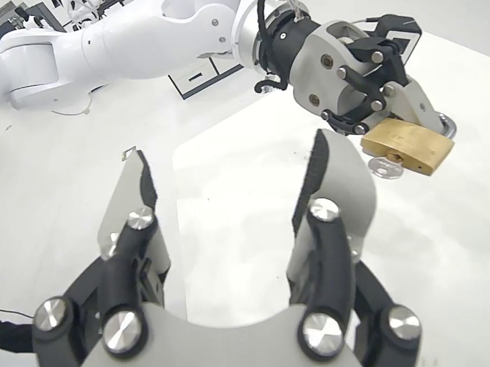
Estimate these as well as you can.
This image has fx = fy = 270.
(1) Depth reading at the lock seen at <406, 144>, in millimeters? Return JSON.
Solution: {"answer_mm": 167}
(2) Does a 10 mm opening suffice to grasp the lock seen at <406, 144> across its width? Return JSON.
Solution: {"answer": false}
